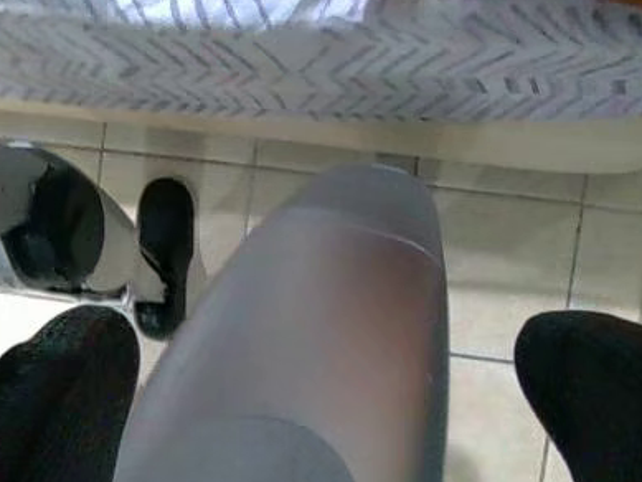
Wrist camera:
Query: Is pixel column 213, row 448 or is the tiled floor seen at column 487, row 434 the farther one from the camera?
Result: The tiled floor seen at column 487, row 434.
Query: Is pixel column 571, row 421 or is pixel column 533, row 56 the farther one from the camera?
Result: Pixel column 533, row 56.
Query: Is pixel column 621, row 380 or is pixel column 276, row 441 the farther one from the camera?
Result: Pixel column 276, row 441.
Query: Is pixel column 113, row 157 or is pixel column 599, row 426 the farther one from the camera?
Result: Pixel column 113, row 157.
